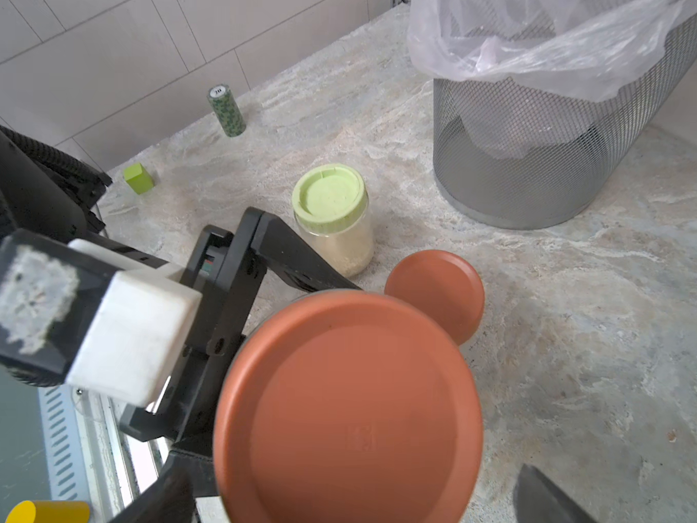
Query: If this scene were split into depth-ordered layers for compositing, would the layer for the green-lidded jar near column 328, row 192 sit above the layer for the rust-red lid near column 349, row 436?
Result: no
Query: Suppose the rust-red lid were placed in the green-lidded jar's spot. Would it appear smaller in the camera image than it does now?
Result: yes
